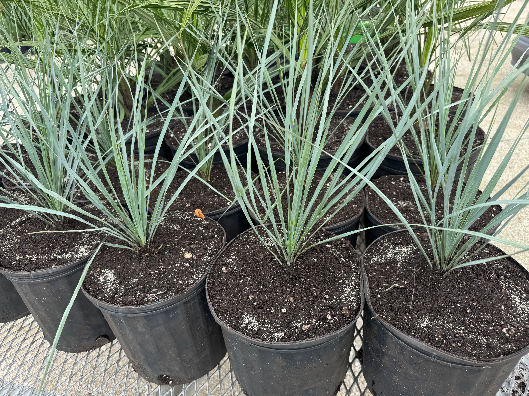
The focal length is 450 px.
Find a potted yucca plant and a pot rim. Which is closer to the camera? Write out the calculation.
Potted yucca plant: at (151, 256), depth ≈ 86.5 cm
Pot rim: at (283, 344), depth ≈ 69.9 cm
Depths: 69.9 < 86.5
Closer: pot rim
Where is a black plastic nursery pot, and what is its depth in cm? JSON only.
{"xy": [168, 335], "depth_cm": 82.3}
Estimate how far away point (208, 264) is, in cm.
84.3
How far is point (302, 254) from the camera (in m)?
0.85
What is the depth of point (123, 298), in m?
0.79
